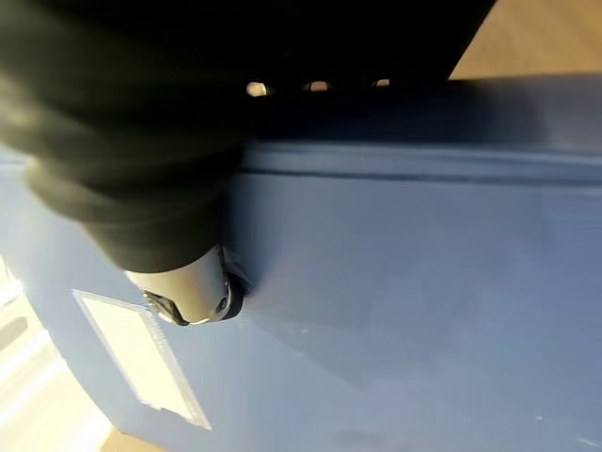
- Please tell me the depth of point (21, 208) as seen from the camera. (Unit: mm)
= 122
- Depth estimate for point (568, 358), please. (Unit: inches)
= 3
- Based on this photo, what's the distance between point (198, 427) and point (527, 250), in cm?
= 19
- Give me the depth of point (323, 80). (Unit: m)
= 0.11
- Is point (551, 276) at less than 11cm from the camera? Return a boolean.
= true
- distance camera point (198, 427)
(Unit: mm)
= 174
